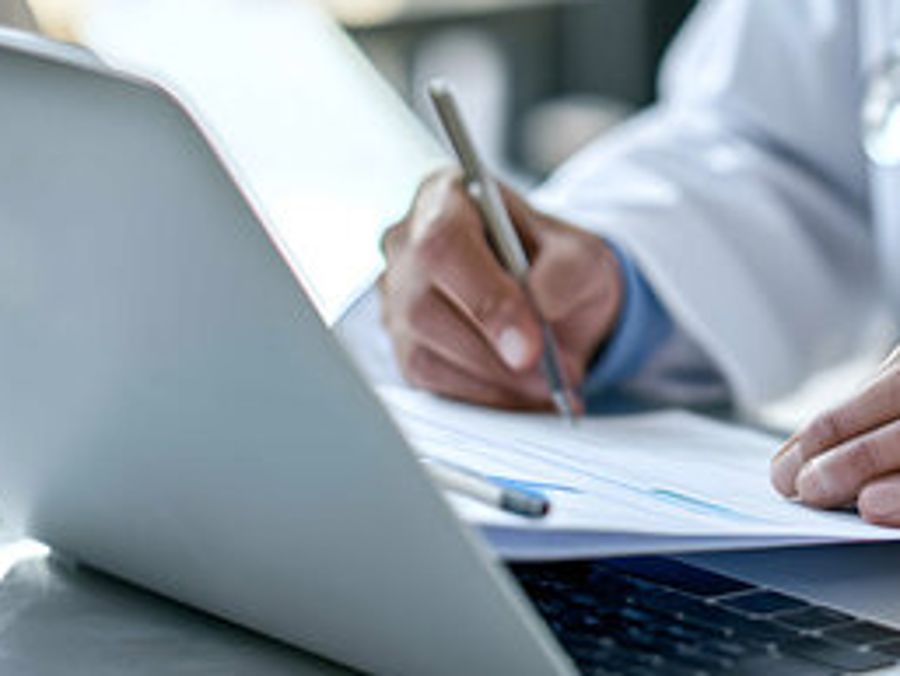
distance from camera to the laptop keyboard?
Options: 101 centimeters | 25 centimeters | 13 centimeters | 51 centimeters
101 centimeters
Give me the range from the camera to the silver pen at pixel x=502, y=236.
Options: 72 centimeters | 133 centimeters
133 centimeters
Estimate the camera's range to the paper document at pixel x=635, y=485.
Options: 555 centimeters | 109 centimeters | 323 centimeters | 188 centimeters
109 centimeters
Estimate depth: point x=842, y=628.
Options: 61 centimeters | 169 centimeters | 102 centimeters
102 centimeters
